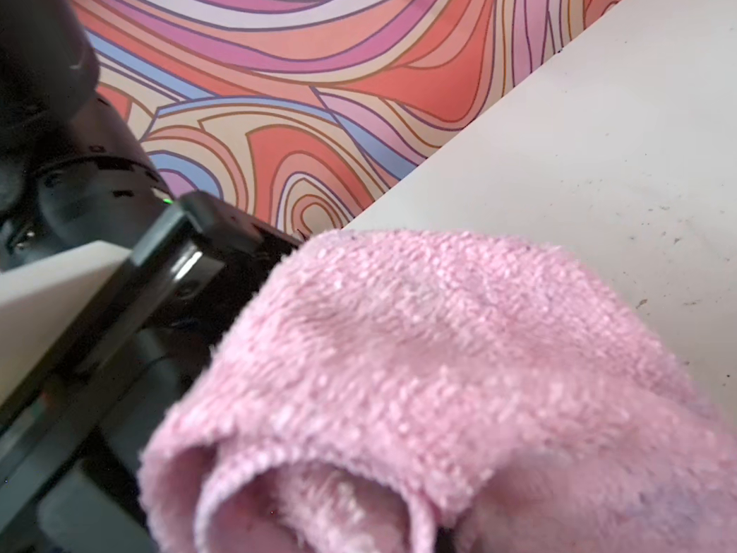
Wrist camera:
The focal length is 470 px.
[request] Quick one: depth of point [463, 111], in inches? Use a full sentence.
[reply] The camera is separated from point [463, 111] by 26.1in.
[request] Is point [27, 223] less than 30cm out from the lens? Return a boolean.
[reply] true
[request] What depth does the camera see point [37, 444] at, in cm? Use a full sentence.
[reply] Relative to the camera, point [37, 444] sits at a depth of 12.0cm.
